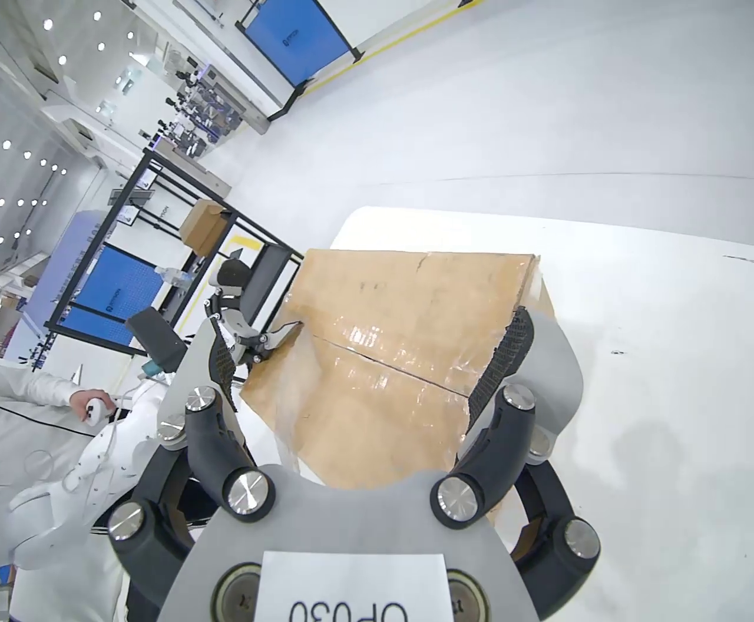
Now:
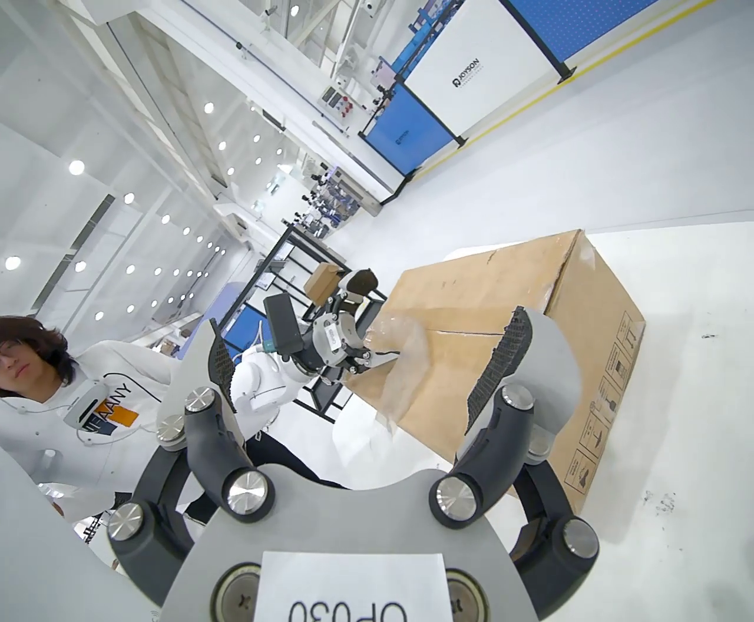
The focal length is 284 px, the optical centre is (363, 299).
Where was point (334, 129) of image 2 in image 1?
[203, 14]
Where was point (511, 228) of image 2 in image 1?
[413, 168]
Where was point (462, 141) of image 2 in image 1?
[358, 55]
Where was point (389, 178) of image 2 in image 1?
[276, 87]
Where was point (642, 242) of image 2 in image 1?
[563, 238]
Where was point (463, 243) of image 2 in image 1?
[365, 180]
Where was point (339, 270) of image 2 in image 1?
[222, 210]
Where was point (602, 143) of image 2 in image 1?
[503, 87]
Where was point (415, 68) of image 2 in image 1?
out of view
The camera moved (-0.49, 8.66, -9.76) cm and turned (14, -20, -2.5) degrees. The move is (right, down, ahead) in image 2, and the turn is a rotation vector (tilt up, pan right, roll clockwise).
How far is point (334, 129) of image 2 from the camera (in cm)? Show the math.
Match in image 1: (203, 14)
Lens distortion: too large to triangulate
Estimated depth ≈ 447.4 cm
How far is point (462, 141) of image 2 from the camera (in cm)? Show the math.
Match in image 1: (358, 55)
Lens distortion: too large to triangulate
Estimated depth ≈ 359.7 cm
